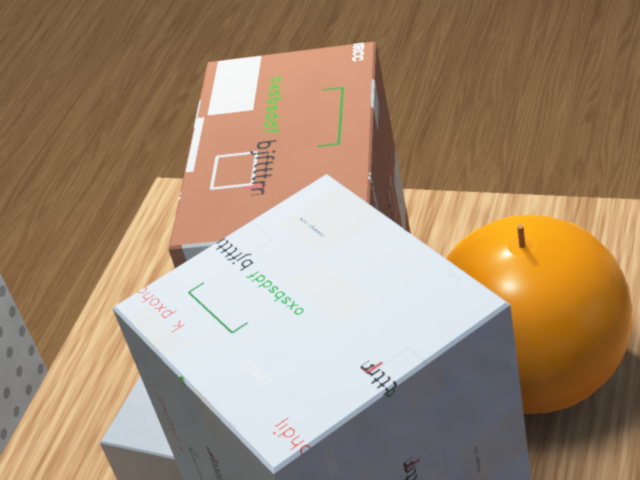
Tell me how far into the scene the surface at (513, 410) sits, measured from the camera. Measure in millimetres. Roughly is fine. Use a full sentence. The distance from the camera to the surface at (513, 410) is 320 millimeters.
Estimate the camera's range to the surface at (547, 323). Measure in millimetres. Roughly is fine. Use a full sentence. The camera sees the surface at (547, 323) at a depth of 473 millimeters.
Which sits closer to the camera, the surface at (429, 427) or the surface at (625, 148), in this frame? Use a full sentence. Of the surface at (429, 427) and the surface at (625, 148), the shallower in depth is the surface at (429, 427).
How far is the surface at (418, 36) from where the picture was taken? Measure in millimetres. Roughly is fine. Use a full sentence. Measured from the camera, the surface at (418, 36) is 1944 millimeters away.
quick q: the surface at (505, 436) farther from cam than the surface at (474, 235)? no
